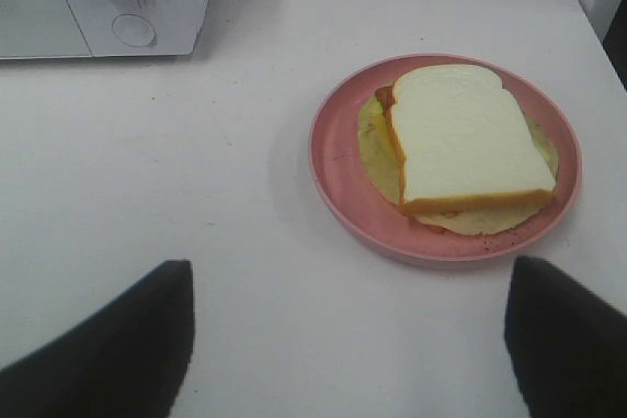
> Left/right offset of the pink plate seen at 325,161 with respect to the end effector?
Left: 0.6 inches
> 25 inches forward along the gripper axis — would that still leave it short of the pink plate seen at 325,161? Return a boolean.
False
